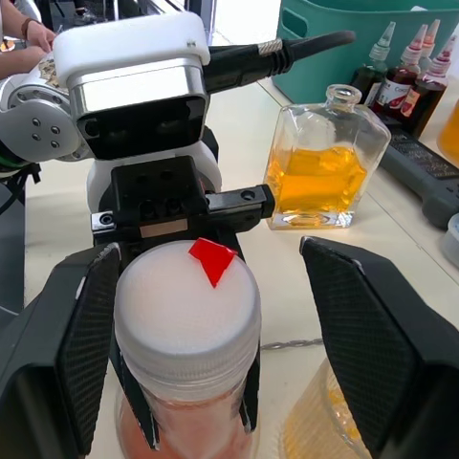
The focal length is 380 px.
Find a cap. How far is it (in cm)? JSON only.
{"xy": [187, 334], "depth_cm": 9.0}
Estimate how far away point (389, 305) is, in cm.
6.5
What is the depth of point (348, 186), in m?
0.365
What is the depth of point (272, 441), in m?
0.247
